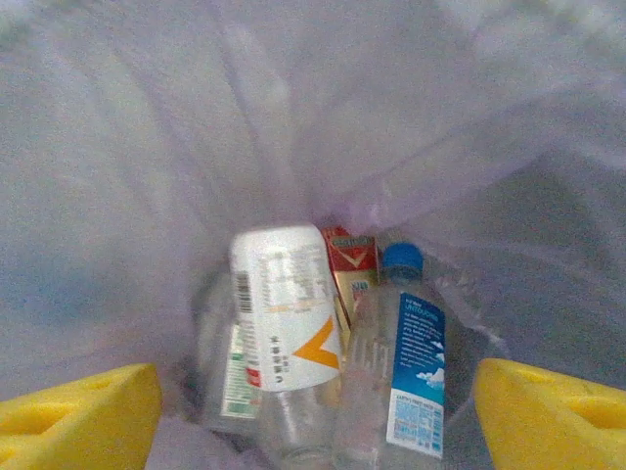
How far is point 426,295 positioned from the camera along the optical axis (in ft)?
0.859

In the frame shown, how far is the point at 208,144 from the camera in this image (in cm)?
18.5

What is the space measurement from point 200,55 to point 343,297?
0.649 feet

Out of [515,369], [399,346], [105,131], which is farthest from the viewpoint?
[399,346]

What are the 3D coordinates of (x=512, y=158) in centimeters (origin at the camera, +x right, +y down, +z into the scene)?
(7.3, -2.9, 14.0)

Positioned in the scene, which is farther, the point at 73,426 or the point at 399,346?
the point at 399,346

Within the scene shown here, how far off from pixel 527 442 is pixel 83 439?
8.1 centimetres

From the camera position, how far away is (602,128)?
11.2 cm

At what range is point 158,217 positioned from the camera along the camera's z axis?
0.625ft

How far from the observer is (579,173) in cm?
12.4

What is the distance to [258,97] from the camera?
0.169m

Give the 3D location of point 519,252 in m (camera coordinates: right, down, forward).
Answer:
(0.092, 0.007, 0.170)

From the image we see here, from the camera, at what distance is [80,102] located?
0.132 meters

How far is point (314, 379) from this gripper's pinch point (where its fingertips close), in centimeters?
15.6

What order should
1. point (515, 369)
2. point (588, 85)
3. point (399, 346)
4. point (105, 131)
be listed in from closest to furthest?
point (515, 369) → point (588, 85) → point (105, 131) → point (399, 346)

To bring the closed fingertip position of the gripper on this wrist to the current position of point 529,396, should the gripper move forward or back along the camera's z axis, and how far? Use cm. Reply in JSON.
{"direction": "back", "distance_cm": 2.1}

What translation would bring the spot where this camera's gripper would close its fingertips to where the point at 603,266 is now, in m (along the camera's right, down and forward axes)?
(0.100, -0.024, 0.039)

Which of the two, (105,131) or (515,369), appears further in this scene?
(105,131)

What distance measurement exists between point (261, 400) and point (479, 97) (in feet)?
0.802

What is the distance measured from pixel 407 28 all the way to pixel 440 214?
9.7 cm

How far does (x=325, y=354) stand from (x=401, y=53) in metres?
0.179

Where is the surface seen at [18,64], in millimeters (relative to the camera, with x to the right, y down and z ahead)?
(-90, -52, 115)

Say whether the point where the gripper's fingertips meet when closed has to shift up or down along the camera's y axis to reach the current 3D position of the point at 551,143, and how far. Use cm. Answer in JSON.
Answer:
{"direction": "up", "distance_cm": 6.6}

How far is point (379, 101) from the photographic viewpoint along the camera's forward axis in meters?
0.160

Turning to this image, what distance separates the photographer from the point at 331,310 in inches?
9.97

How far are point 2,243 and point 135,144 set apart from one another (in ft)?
0.193

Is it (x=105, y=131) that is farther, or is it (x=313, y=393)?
(x=313, y=393)
